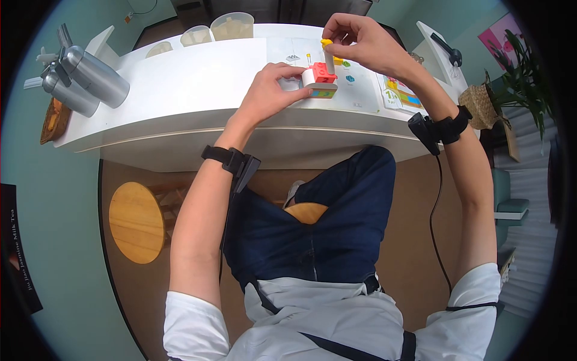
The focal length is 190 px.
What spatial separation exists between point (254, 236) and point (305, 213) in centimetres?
16.7

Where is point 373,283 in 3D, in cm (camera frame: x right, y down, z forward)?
(21.5, 23.5, 34.2)

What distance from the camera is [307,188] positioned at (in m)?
0.727

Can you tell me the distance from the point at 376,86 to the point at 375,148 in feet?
0.833

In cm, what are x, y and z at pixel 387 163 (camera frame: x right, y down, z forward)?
(34.0, -5.7, 51.9)

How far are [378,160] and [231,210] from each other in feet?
1.545

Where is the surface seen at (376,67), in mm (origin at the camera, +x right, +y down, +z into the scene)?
(118, -141, 173)

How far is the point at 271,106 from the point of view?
0.892ft

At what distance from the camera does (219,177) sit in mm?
250

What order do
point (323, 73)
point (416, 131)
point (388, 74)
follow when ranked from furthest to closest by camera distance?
point (323, 73) → point (416, 131) → point (388, 74)

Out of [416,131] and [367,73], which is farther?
[367,73]

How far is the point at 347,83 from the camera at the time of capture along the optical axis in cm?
33.8

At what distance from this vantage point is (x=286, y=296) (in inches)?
12.46

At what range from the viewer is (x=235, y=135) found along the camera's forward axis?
0.264 metres

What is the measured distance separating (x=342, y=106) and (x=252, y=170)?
21.8cm

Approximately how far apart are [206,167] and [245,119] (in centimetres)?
9.4

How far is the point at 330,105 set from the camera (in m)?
0.332

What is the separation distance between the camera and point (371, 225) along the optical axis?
0.440 meters

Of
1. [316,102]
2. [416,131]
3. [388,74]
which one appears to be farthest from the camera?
[316,102]

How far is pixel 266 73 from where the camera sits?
259 mm

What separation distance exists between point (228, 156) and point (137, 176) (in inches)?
44.78

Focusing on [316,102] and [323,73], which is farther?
[316,102]
